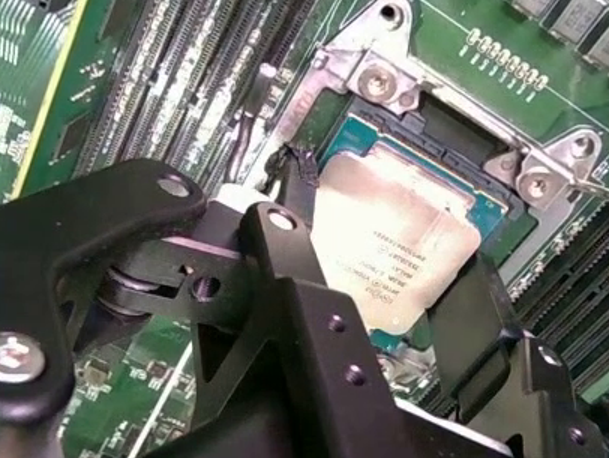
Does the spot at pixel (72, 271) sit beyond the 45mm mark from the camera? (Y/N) Y
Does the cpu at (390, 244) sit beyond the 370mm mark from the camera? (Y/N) N
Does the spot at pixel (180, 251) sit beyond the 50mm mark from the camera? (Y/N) Y
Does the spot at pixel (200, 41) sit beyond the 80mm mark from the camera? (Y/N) Y
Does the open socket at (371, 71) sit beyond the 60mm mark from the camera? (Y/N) Y
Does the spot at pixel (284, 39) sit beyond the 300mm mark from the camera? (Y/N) N
